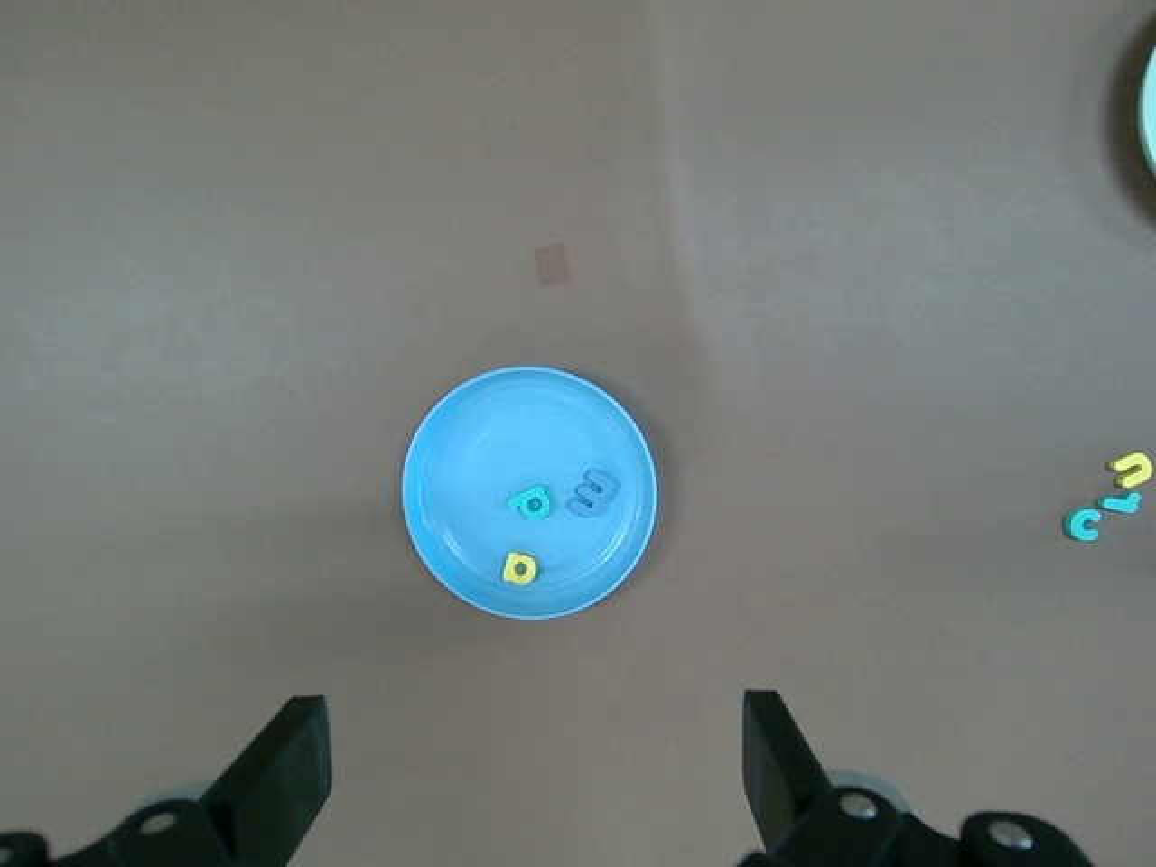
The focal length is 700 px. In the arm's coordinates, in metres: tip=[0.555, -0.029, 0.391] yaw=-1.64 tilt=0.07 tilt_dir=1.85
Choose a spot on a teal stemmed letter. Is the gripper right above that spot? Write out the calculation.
Teal stemmed letter: pixel (531, 503)
Where the gripper would land: (605, 464)
Offset right in the image: about -0.058 m
Offset up in the image: about -0.030 m
Image right, in the arm's axes = (cos(yaw), sin(yaw)) = (cos(-1.64), sin(-1.64)) = (-0.069, -0.998)
Image up, in the arm's axes = (-sin(yaw), cos(yaw)) = (0.998, -0.069)
Move = offset right * image right + offset up * image up = -0.058 * (-0.069, -0.998) + (-0.030) * (0.998, -0.069) = (-0.026, 0.060) m
Target = tip + move = (0.555, -0.029) + (-0.026, 0.060) = (0.529, 0.031) m
Length of the move = sqrt((-0.026)^2 + 0.060^2) = 0.065 m
Lined up (within 0.02 m)? 0.065 >= 0.02, so no
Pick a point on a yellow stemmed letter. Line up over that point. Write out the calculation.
Yellow stemmed letter: pixel (521, 569)
Where the gripper would land: (605, 464)
Offset right in the image: about -0.068 m
Offset up in the image: about -0.085 m
Image right, in the arm's axes = (cos(yaw), sin(yaw)) = (cos(-1.64), sin(-1.64)) = (-0.069, -0.998)
Image up, in the arm's axes = (-sin(yaw), cos(yaw)) = (0.998, -0.069)
Move = offset right * image right + offset up * image up = -0.068 * (-0.069, -0.998) + (-0.085) * (0.998, -0.069) = (-0.080, 0.074) m
Target = tip + move = (0.555, -0.029) + (-0.080, 0.074) = (0.475, 0.045) m
Length of the move = sqrt((-0.080)^2 + 0.074^2) = 0.109 m
Already lined up (within 0.02 m)? 0.109 >= 0.02, so no
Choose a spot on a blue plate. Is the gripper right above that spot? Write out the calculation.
Blue plate: pixel (466, 465)
Where the gripper would land: (605, 464)
Offset right in the image: about -0.110 m
Offset up in the image: about 0.000 m
Image right, in the arm's axes = (cos(yaw), sin(yaw)) = (cos(-1.64), sin(-1.64)) = (-0.069, -0.998)
Image up, in the arm's axes = (-sin(yaw), cos(yaw)) = (0.998, -0.069)
Move = offset right * image right + offset up * image up = -0.110 * (-0.069, -0.998) + 0.000 * (0.998, -0.069) = (0.008, 0.110) m
Target = tip + move = (0.555, -0.029) + (0.008, 0.110) = (0.563, 0.081) m
Length of the move = sqrt(0.008^2 + 0.110^2) = 0.110 m
Lined up (within 0.02 m)? 0.110 >= 0.02, so no
